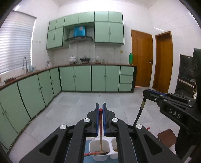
<question>What is the Euclidean distance between the spot at (147, 29) and the white two-cup holder at pixel (93, 144) in metres?</question>
<answer>3.26</answer>
<question>what's the real distance the spot at (111, 93) to the spot at (46, 102)
Answer in metres.</question>
<answer>1.64</answer>
<question>For this image, determine the depth of the spot at (157, 115). Answer in metres.</question>
<answer>1.08</answer>
